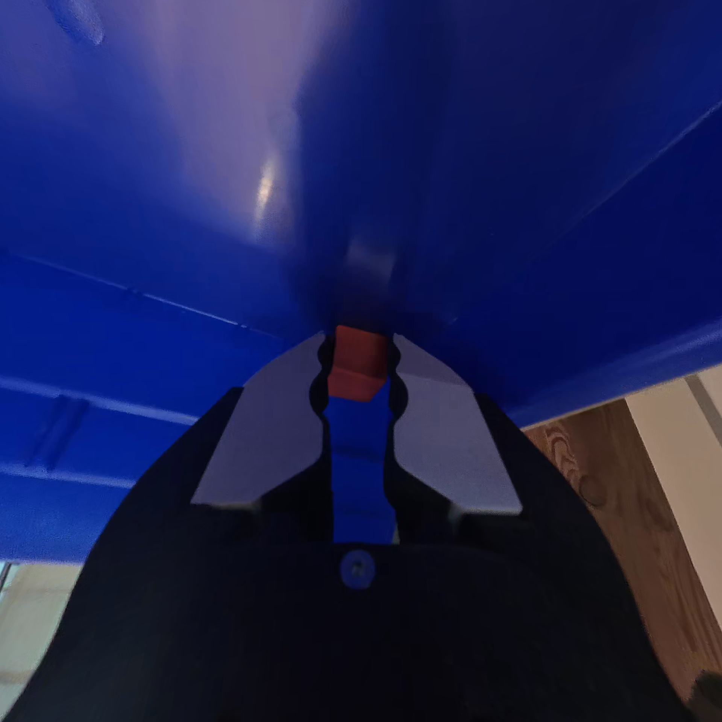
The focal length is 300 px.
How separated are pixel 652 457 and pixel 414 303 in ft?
4.40

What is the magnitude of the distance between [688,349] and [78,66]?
0.15 m

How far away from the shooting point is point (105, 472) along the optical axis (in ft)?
0.35

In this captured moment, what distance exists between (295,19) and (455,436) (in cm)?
9.8

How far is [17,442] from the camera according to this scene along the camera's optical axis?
10.1cm

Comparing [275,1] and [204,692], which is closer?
[204,692]

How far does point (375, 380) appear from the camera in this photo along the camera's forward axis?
0.409ft

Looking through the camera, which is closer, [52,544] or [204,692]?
[204,692]

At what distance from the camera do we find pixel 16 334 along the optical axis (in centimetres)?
11.1

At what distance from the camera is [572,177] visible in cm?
8.2

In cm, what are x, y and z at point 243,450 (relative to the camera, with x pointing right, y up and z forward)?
(-2.8, -2.2, 7.3)

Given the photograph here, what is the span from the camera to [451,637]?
4.3 centimetres

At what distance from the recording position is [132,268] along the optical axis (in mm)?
123

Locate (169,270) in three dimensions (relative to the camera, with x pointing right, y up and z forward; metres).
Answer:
(-0.078, 0.037, 0.123)

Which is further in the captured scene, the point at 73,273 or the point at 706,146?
the point at 73,273

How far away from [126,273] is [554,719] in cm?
17.0

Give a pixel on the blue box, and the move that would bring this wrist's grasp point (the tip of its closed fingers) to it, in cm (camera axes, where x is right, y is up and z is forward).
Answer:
(351, 156), offset (-0.2, 4.6, -6.1)

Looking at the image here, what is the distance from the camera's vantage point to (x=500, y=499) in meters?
0.06

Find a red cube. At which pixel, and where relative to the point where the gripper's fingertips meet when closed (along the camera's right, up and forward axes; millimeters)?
(357,363), offset (0, -11, -20)
